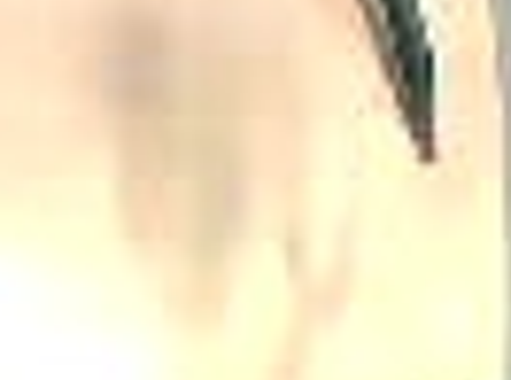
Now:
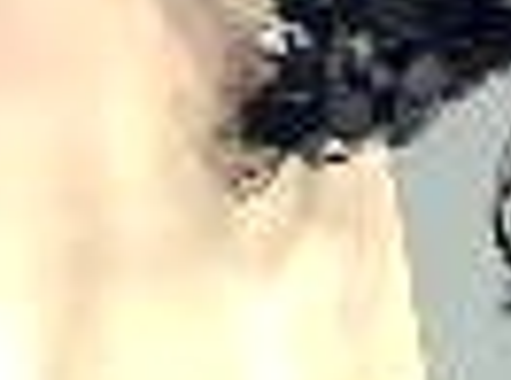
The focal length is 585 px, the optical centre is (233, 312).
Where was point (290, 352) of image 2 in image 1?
[398, 301]
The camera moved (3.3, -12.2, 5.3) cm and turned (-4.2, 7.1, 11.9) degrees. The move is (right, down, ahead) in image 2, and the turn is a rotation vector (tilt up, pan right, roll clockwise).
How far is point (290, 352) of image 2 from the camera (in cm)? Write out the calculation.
In image 1: (398, 301)
Lens distortion: small
With the camera's turn undone = (398, 301) rotated by (4.2, -7.1, -11.9) degrees = (313, 233)
Shift in y = 233 − 352 = -119 px
Pixels from centre = 233 − 312 = -79 px
Depth = (focal length × move down − pixels from centre × move ahead) ÷ shift = (585 × (-12.2) − (-79) × 5.3) ÷ (-119) = (-7137 − (-418.7)) ÷ (-119) = -6718.3 ÷ (-119) = 56.5 cm
